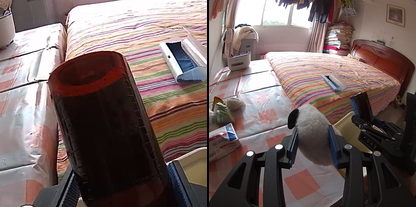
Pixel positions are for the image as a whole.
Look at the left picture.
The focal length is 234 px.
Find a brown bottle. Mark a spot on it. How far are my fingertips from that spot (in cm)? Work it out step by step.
Where the fingertips would meet: pixel (126, 172), depth ≈ 12.9 cm
Brown bottle: pixel (108, 137), depth ≈ 9.5 cm
Forward = object depth - fingertip depth = 9.5 - 12.9 = -3.4 cm
Right of the fingertips ≈ -0.7 cm
Down from the fingertips ≈ -2.4 cm
Total distance = √(forward² + right² + down²) = √((-3.4)² + (-0.7)² + (-2.4)²) = 4.2 cm
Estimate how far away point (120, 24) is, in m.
0.779
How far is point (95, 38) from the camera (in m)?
0.665
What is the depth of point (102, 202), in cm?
9.1
